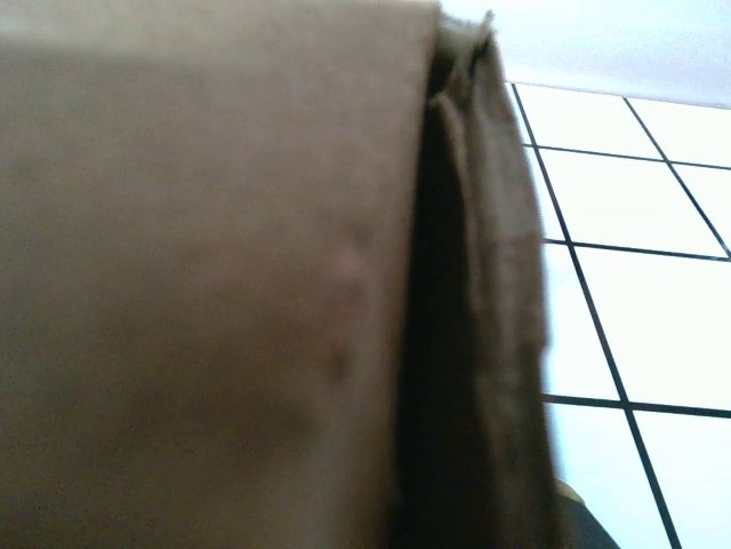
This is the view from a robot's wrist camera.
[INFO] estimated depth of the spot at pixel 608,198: 0.292 m
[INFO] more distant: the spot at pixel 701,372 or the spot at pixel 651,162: the spot at pixel 651,162
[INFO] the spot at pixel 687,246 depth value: 0.268 m
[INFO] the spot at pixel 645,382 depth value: 0.202 m
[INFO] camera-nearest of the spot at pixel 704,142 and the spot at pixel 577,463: the spot at pixel 577,463
